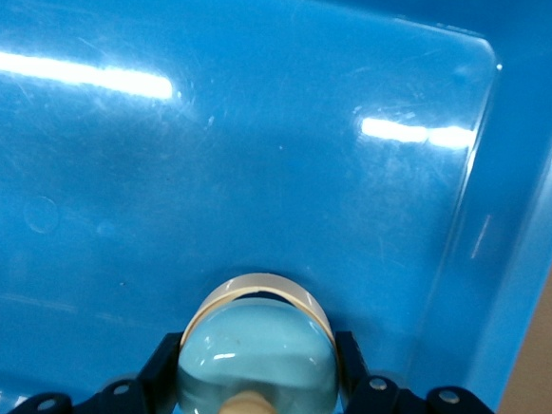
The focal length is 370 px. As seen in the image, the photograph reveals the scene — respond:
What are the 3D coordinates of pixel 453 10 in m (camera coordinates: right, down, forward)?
(0.062, -0.069, 0.127)

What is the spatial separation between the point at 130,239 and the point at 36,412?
0.077 meters

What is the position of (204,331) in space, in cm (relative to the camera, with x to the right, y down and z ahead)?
(-2.4, 4.2, 12.3)

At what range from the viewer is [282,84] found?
147mm

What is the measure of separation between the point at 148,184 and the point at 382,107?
0.103 m

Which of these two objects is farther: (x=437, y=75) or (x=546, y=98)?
(x=437, y=75)

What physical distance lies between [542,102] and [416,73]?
1.74 inches

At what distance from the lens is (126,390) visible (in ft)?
0.360

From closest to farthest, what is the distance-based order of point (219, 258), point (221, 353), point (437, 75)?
point (221, 353)
point (437, 75)
point (219, 258)

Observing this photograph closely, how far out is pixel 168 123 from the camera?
0.154m

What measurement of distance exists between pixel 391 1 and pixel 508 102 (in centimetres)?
5.6

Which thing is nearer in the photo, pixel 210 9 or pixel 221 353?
pixel 221 353

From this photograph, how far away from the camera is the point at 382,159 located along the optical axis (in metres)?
0.148

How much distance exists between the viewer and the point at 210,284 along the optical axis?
16.4 cm

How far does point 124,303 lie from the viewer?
0.559 ft

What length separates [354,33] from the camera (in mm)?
142

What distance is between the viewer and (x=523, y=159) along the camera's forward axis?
0.123 m

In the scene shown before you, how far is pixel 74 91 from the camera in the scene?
15.6cm

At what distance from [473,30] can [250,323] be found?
132 mm

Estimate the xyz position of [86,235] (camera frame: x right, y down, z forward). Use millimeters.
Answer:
(-85, 13, 166)

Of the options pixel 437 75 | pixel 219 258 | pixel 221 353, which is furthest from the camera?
pixel 219 258

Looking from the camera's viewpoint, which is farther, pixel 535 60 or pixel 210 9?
pixel 210 9
